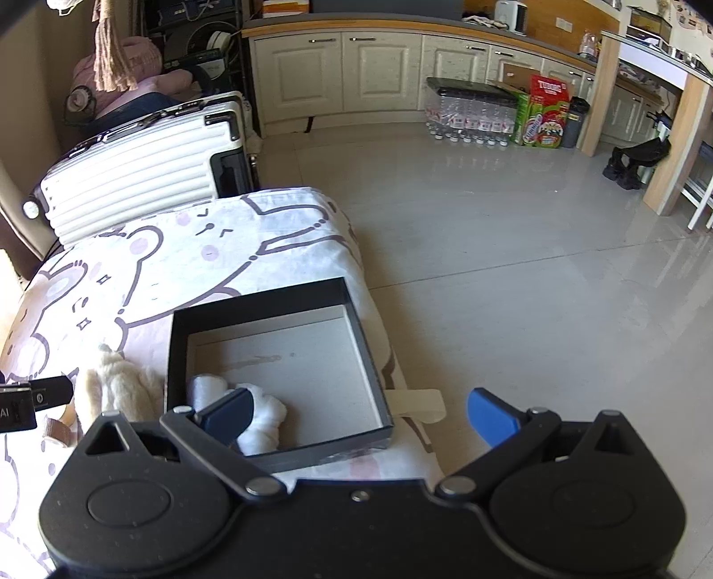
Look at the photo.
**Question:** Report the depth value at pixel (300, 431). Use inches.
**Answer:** 12.3 in

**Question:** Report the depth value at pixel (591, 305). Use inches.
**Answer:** 26.1 in

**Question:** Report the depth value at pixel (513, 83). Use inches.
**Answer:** 48.3 in

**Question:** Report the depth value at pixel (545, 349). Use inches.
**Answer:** 23.2 in

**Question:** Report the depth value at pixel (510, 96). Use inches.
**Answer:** 43.4 in

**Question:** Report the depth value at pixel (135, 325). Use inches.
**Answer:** 15.5 in

